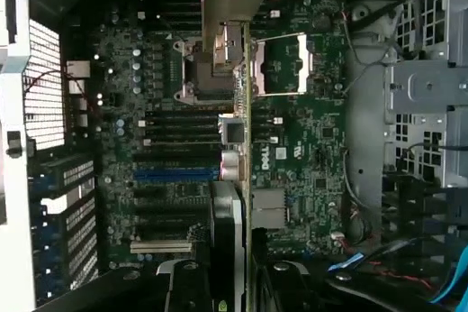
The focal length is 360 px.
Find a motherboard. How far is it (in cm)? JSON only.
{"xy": [160, 108], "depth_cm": 39.9}
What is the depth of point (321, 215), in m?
0.413
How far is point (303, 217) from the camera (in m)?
0.413
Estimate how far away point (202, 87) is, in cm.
39.7
